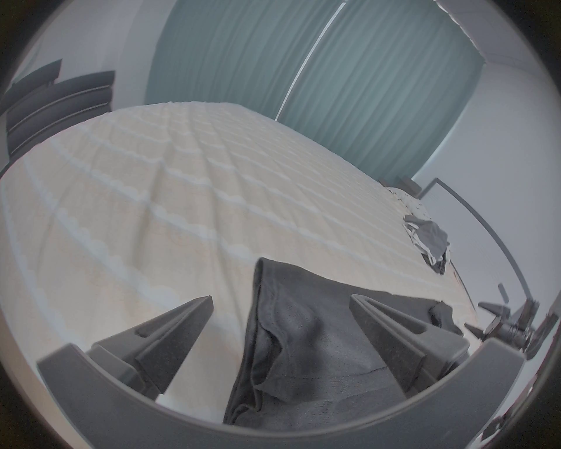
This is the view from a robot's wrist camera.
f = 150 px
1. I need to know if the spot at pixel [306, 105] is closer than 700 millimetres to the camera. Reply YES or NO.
NO
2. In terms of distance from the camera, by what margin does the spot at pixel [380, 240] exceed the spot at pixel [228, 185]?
The spot at pixel [380, 240] is 132 millimetres farther back.
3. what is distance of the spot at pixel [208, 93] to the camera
About 1149 millimetres from the camera.
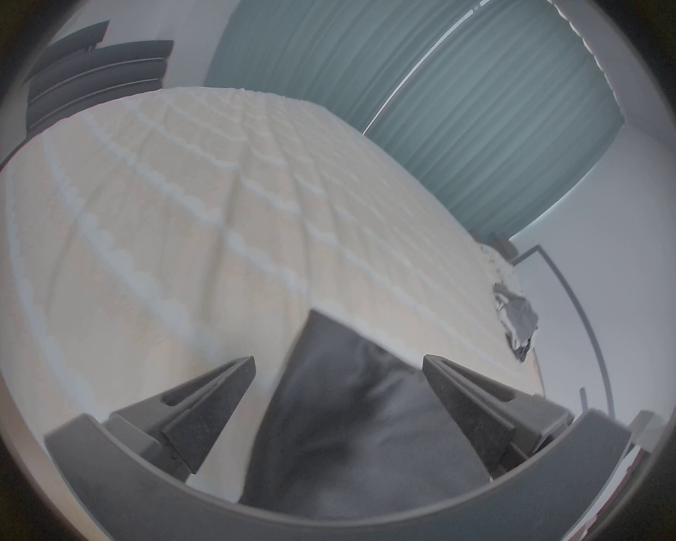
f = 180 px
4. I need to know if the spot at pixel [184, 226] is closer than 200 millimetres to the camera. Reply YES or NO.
YES
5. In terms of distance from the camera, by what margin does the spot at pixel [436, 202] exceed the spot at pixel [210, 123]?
The spot at pixel [436, 202] is 776 millimetres farther back.
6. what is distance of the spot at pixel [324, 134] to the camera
About 488 millimetres from the camera.
